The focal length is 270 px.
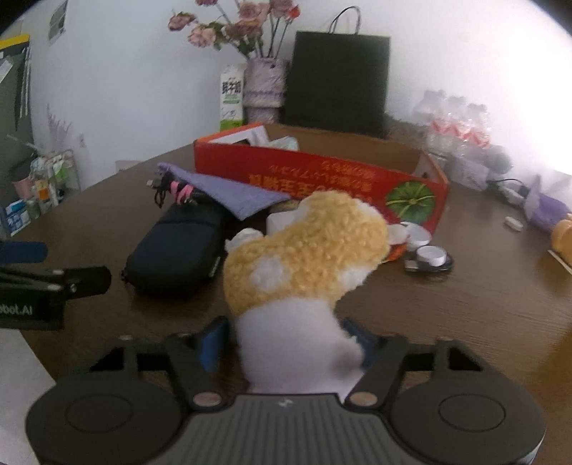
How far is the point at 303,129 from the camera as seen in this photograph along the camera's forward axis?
1.575ft

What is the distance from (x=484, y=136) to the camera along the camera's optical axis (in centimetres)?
51.2

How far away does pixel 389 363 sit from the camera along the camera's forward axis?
72 mm

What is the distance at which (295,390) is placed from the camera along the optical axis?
0.09m

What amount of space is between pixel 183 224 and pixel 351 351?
0.19m

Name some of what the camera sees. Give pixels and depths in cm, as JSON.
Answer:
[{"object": "plush toy", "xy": [307, 247], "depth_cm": 12.4}]

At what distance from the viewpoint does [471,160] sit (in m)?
0.52

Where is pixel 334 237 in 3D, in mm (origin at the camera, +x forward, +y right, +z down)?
(122, 22, -10)

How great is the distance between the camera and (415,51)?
1.635 feet

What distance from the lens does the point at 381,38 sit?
0.44m

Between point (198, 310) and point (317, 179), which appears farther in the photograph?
point (317, 179)

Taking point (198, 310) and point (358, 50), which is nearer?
point (198, 310)

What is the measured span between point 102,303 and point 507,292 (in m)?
0.40

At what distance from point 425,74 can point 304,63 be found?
1.105ft

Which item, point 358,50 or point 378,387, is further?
point 358,50

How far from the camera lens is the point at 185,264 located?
0.19 m

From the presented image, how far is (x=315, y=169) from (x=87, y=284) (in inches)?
10.01

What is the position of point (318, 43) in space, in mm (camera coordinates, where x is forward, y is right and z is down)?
(511, 82, -550)
